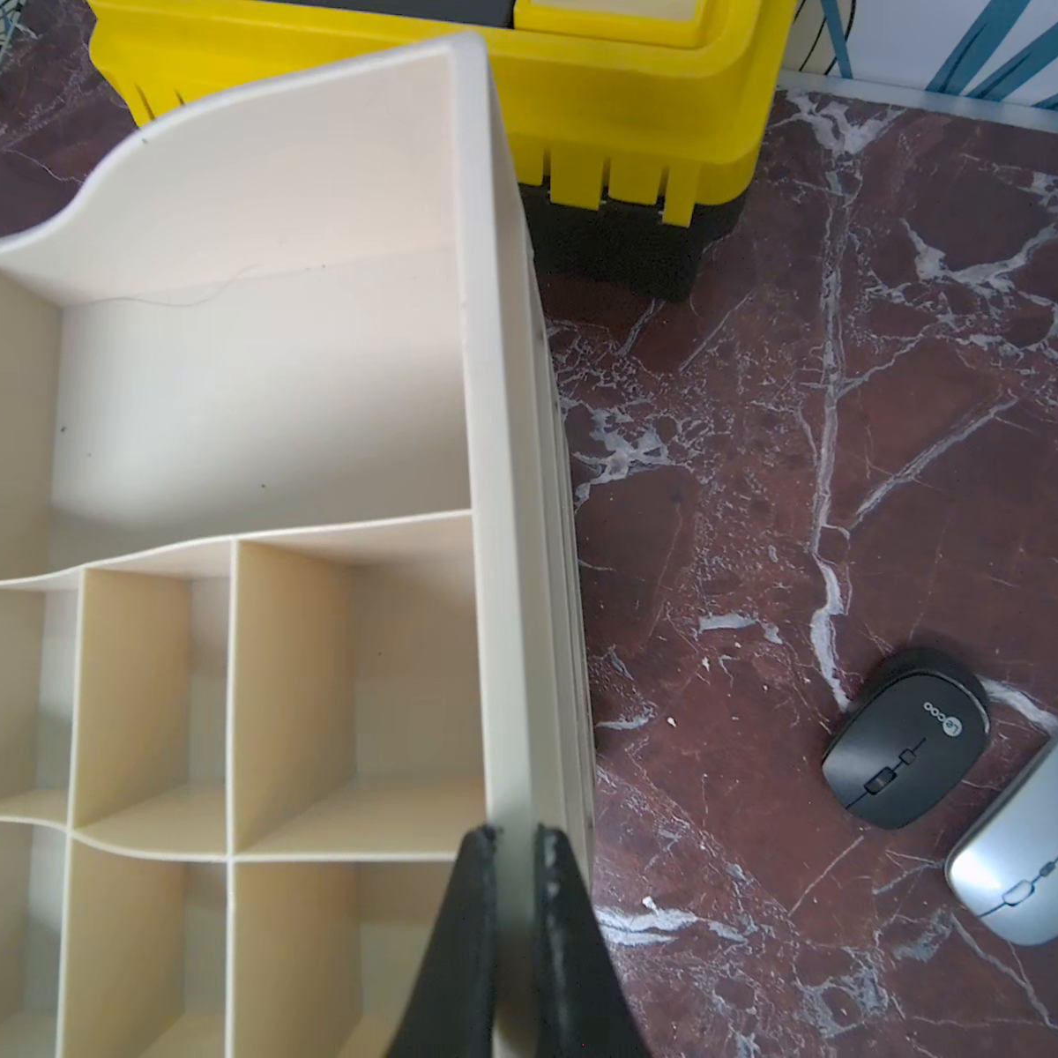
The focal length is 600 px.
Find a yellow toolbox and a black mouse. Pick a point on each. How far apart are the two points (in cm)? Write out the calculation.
Yellow toolbox: at (595, 91), depth ≈ 25.0 cm
Black mouse: at (907, 736), depth ≈ 32.4 cm
Difference across the image ≈ 33.2 cm
Depth difference = 32.4 - 25.0 = 7.4 cm
Distance = sqrt(difference across the image^2 + depth difference^2) = sqrt(33.2^2 + 7.4^2) = 34.0 cm
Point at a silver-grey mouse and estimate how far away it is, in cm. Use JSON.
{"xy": [1046, 837], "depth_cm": 31.2}
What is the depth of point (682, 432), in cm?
39.5
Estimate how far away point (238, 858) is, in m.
0.114
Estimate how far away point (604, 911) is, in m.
0.366
